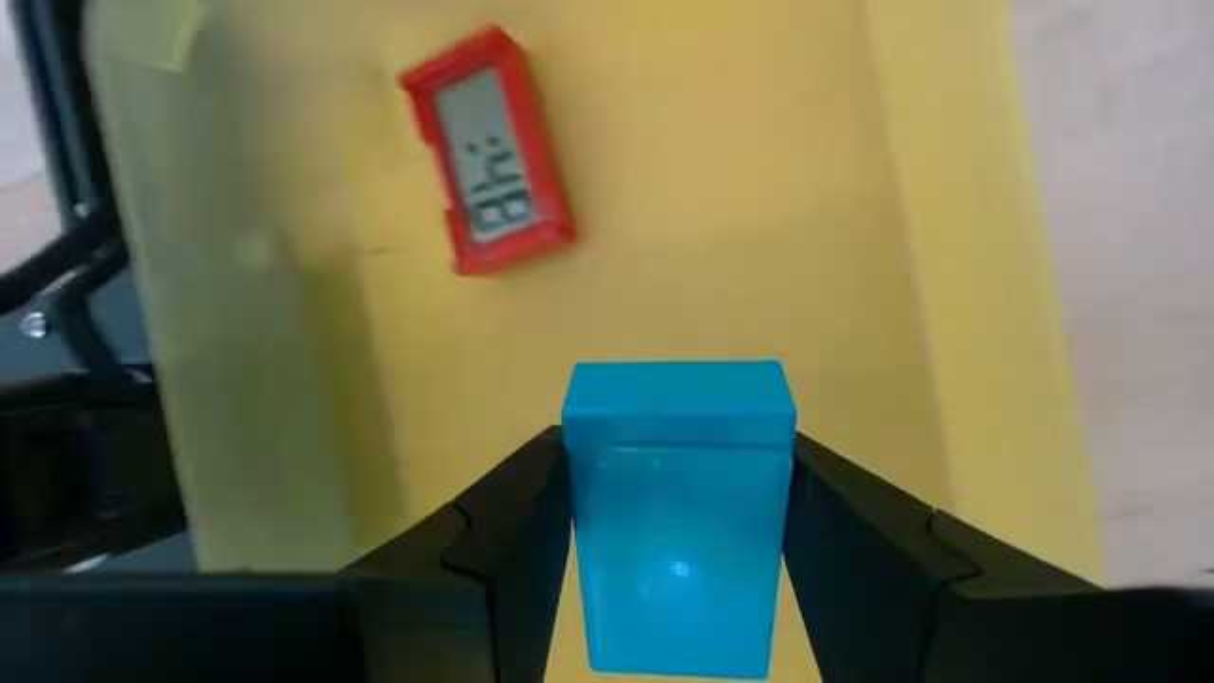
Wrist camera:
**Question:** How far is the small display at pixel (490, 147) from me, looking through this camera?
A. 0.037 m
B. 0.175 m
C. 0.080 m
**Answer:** B.

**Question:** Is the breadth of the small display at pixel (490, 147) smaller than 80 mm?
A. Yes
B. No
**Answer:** A.

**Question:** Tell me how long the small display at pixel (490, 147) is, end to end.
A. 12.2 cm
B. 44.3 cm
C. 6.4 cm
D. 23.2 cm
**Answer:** C.

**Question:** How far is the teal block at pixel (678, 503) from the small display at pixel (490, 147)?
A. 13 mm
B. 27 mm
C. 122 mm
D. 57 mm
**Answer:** C.

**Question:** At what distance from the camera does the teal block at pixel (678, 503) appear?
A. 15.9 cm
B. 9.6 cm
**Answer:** B.

